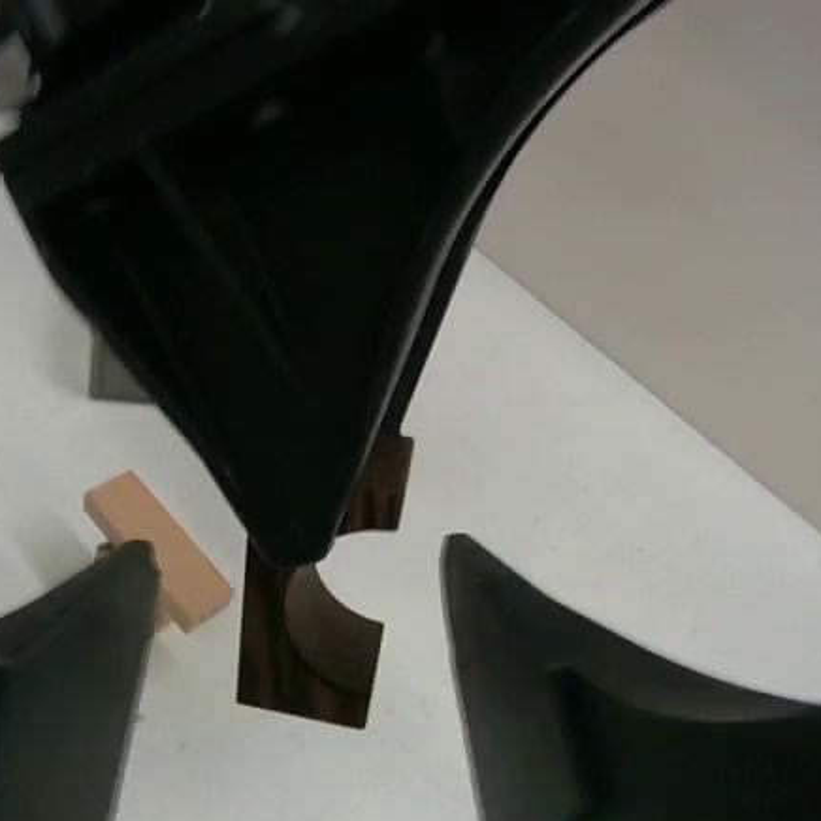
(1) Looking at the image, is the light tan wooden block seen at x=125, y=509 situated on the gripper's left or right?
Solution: left
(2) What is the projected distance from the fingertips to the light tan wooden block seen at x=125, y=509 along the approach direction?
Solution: 10.8cm
